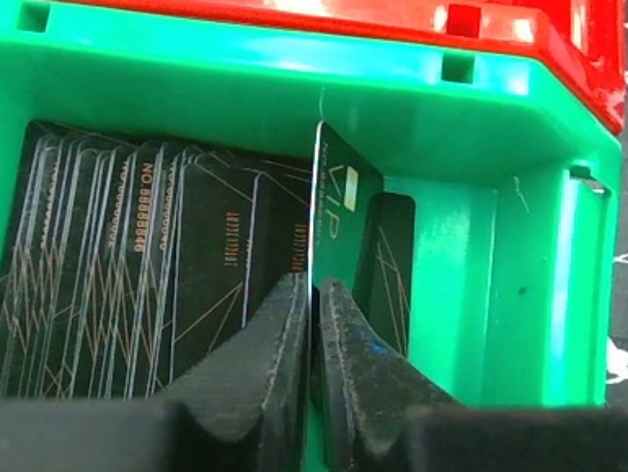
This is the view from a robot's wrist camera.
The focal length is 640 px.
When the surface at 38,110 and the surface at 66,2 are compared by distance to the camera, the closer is the surface at 66,2.
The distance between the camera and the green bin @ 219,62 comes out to 13 cm.
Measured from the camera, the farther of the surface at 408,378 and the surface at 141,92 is the surface at 141,92.
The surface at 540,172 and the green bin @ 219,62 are 9 cm apart.
